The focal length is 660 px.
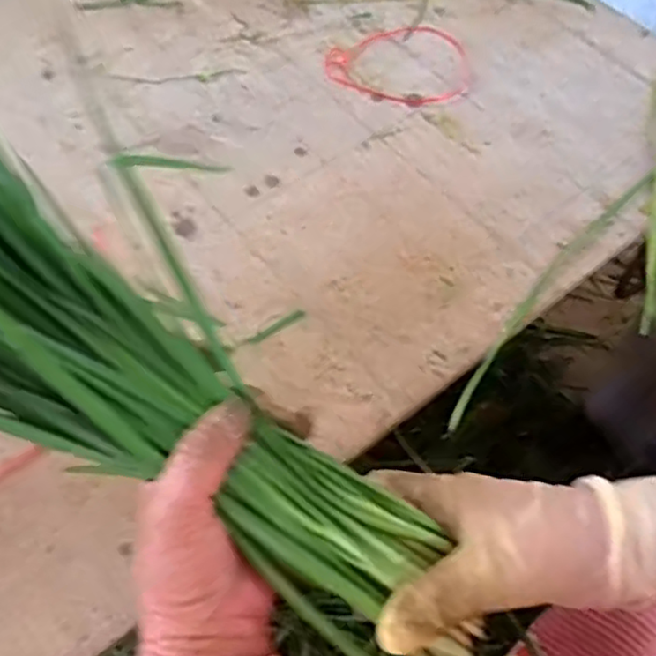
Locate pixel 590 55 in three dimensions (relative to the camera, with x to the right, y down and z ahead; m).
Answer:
(0.250, -0.259, 0.628)

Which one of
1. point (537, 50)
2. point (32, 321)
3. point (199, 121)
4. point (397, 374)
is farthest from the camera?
point (537, 50)

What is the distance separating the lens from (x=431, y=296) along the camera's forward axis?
0.484m

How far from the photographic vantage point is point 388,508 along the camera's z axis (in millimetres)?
303

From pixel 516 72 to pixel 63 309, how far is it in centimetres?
49.5

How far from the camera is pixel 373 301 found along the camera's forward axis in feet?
1.586

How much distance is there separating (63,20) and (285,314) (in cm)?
38.6

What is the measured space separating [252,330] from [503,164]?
10.35 inches

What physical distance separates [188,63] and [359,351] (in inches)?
13.07

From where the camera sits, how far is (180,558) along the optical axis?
10.43 inches

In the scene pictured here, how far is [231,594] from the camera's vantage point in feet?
0.912

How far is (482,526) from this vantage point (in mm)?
291

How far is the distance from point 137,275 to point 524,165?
12.98 inches

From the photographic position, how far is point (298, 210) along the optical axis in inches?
20.58

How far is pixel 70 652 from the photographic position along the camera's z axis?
359 mm

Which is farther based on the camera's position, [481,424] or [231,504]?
[481,424]

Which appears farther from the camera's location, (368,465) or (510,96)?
(368,465)

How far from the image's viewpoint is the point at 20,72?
1.914 feet

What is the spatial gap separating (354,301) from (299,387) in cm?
8.0

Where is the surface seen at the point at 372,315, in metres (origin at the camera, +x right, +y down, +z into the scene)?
(0.032, -0.009, 0.478)

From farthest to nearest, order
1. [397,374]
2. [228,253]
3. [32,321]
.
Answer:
1. [228,253]
2. [397,374]
3. [32,321]

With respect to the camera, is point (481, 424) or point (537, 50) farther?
point (481, 424)

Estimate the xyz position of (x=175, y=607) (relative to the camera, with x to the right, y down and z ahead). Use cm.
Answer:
(-6.3, 11.4, 27.0)
